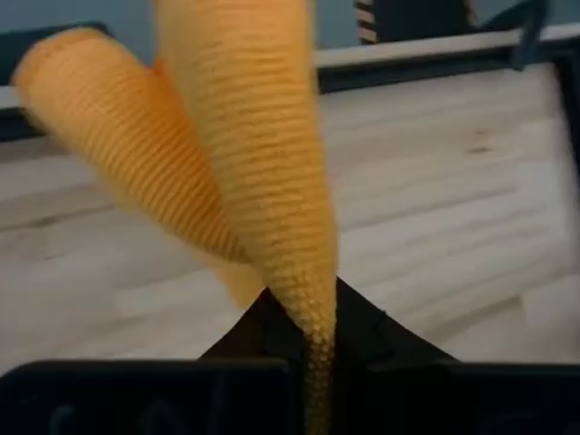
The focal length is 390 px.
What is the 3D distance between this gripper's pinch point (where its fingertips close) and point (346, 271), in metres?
0.264

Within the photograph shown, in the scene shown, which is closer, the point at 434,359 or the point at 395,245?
the point at 434,359

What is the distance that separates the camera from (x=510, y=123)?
439mm

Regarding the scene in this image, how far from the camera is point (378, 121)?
15.23 inches

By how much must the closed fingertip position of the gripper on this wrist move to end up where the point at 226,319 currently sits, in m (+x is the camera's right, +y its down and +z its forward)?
(-0.059, 0.067, 0.222)

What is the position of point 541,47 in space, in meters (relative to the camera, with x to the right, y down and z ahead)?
(0.274, -0.185, 0.437)

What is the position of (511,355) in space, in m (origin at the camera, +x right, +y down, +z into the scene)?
(0.238, 0.149, 0.426)

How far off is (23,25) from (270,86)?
31.5 centimetres

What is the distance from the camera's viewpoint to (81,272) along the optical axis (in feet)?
0.977

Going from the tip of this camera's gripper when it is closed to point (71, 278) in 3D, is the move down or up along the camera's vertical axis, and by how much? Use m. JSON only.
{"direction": "down", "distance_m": 0.028}

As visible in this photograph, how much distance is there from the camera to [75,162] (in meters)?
0.300

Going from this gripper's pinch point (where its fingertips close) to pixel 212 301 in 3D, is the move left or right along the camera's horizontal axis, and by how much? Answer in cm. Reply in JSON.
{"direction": "left", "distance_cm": 7.1}

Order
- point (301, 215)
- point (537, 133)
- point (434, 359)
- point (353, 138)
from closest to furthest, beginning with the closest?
point (434, 359), point (301, 215), point (353, 138), point (537, 133)

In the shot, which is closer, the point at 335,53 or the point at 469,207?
the point at 335,53

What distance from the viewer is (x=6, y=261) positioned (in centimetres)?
28.2

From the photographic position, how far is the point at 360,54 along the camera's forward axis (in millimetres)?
368

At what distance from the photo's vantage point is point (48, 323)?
11.37 inches

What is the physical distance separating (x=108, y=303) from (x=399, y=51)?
34.9 centimetres

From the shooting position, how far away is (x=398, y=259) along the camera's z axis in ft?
1.267

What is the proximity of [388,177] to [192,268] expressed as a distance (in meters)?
0.205

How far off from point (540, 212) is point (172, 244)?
40.0 centimetres

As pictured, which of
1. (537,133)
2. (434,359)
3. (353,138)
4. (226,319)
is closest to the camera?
(434,359)

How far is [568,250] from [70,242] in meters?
0.516

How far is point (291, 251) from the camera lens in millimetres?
83

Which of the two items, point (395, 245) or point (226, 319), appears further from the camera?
point (395, 245)

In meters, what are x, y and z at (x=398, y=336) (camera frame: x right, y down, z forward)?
(0.018, 0.020, 0.067)

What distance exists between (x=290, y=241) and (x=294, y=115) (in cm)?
2.7
